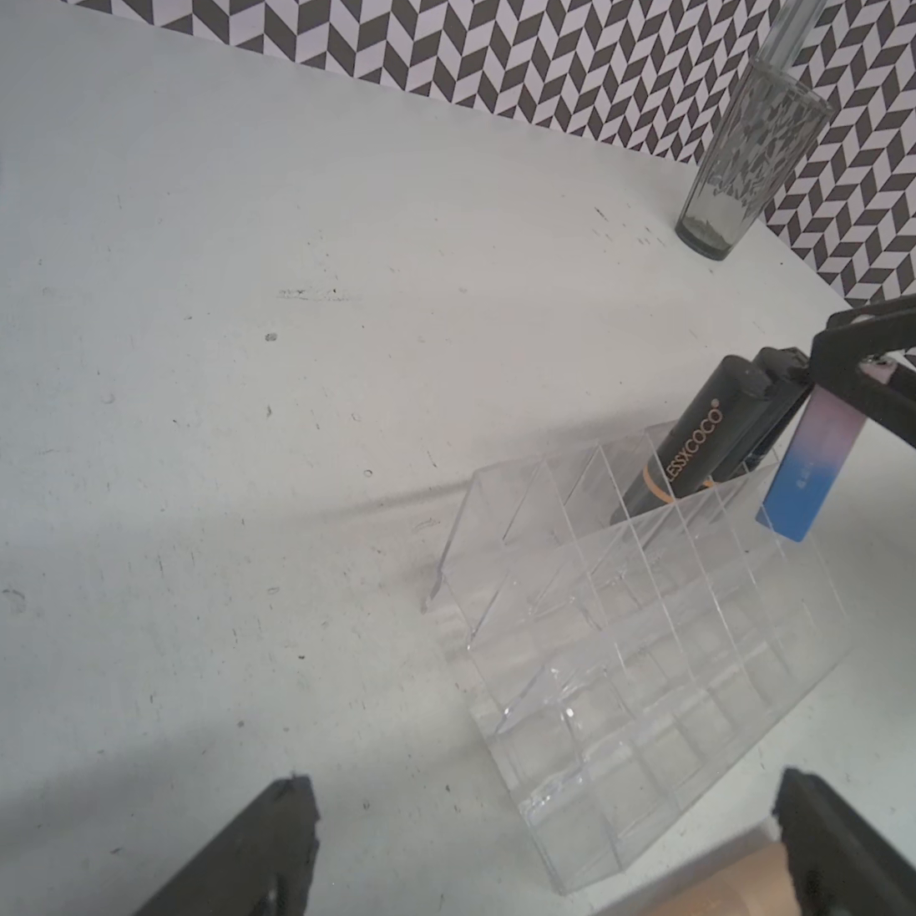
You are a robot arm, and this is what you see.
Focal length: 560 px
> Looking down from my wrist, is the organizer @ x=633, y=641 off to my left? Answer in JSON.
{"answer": false}
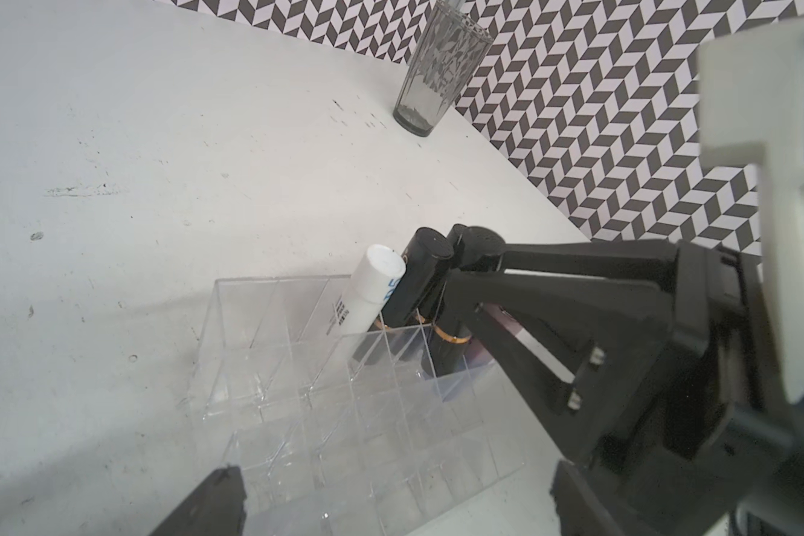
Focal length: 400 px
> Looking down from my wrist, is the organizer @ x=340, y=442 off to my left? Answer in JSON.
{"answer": true}
